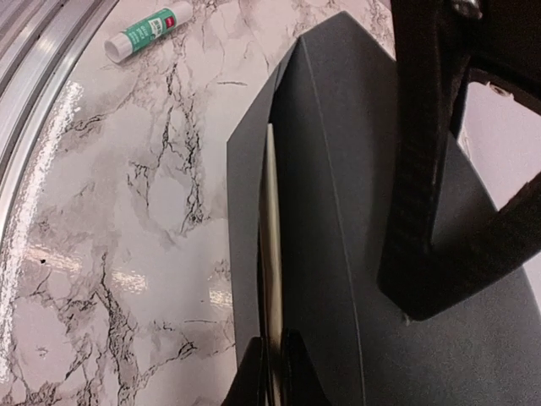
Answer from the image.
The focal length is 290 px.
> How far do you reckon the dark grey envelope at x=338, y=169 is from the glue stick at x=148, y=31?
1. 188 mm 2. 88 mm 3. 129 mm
1
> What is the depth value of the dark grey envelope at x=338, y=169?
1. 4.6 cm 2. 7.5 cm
2
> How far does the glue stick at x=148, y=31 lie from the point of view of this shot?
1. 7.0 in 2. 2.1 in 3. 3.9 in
1
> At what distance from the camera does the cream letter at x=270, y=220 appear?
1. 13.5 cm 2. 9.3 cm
2
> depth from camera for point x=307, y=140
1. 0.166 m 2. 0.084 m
2
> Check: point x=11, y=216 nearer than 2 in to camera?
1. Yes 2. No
2
